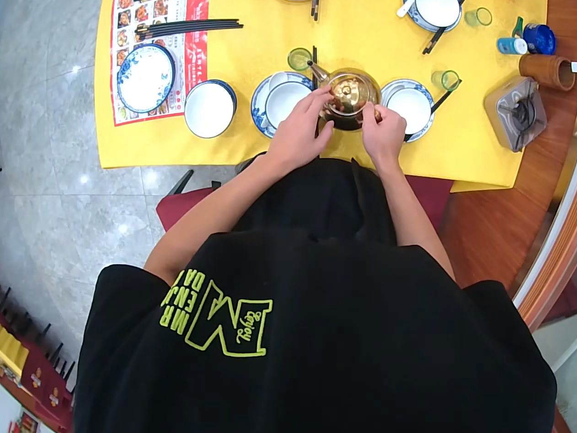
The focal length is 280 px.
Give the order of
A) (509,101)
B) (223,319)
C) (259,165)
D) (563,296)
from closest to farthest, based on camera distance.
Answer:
(223,319) → (259,165) → (509,101) → (563,296)

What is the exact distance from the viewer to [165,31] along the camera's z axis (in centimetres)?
53.3

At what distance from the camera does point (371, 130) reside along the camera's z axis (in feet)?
1.495

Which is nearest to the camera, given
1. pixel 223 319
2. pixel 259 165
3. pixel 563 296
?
pixel 223 319

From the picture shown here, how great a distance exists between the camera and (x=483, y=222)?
0.879 meters

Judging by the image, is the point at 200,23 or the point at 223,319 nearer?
the point at 223,319

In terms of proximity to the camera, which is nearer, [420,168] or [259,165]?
[259,165]

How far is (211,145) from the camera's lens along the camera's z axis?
2.212ft

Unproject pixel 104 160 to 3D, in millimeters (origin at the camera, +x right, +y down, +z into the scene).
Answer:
(-546, -160, 684)

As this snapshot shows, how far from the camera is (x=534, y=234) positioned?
617mm

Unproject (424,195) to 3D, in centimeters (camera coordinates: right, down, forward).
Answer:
(48.4, -7.8, 92.1)

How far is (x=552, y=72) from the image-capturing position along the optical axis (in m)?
0.403

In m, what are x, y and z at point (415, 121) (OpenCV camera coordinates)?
(0.298, -0.231, 0.598)

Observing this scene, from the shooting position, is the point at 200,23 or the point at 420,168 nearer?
the point at 200,23

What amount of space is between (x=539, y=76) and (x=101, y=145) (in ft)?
4.075

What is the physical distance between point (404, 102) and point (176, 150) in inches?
22.74

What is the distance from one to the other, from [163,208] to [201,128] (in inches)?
27.49

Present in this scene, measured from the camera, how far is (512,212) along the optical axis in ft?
2.351

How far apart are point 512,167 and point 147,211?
6.152ft

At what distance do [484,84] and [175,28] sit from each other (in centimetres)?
81.4

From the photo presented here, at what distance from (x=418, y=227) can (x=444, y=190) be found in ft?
2.379

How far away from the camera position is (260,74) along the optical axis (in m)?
0.591

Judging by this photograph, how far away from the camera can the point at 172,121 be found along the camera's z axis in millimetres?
645
